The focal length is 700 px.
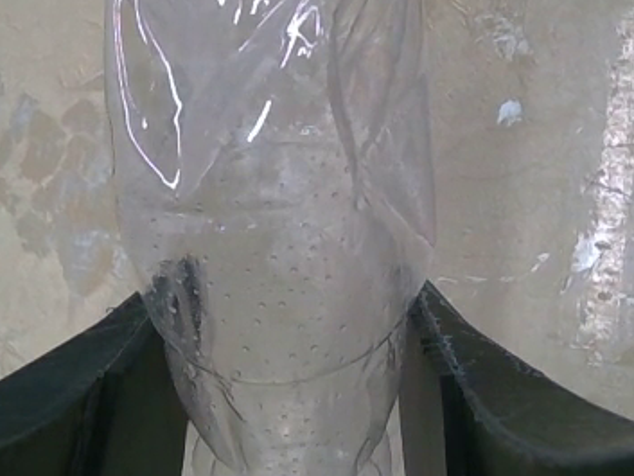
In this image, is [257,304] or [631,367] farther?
[631,367]

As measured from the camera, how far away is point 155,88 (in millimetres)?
87

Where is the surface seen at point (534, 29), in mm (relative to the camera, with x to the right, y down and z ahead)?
(84, -81, 263)

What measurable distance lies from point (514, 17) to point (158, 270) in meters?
0.215

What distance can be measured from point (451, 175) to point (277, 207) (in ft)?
0.615

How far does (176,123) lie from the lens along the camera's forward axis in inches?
3.41

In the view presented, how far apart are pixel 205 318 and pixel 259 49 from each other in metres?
0.036

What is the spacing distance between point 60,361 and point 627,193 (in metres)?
0.219

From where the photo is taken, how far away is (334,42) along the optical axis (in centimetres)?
8.4

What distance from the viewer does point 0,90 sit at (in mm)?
300

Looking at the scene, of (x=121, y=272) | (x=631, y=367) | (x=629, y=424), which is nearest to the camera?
(x=629, y=424)

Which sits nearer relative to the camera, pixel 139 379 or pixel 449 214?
pixel 139 379

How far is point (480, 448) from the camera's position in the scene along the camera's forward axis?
0.229 feet

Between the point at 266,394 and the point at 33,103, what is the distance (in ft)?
0.794

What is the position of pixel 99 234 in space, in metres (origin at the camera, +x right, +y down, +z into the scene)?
(-0.089, -0.002, 0.289)

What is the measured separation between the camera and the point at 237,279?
0.092m

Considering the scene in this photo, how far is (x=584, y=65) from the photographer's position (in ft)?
0.849

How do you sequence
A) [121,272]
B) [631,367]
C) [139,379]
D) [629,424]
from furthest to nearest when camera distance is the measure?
[121,272]
[631,367]
[139,379]
[629,424]

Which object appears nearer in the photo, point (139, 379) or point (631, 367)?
point (139, 379)

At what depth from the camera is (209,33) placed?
0.084 meters

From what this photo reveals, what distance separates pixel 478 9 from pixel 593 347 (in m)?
0.134

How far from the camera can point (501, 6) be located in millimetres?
265

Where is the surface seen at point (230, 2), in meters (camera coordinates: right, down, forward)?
(-0.010, -0.029, 0.083)
